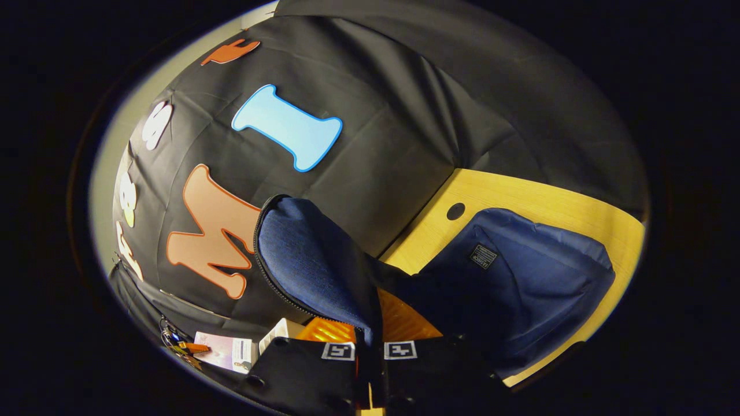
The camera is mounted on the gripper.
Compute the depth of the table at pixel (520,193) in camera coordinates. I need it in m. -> 0.322 m
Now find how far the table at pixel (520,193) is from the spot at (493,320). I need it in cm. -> 32.3 cm
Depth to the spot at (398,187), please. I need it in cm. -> 49.8 cm
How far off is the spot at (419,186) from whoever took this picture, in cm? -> 52.2 cm
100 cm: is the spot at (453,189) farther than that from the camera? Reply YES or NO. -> NO
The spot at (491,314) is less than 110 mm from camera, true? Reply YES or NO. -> NO
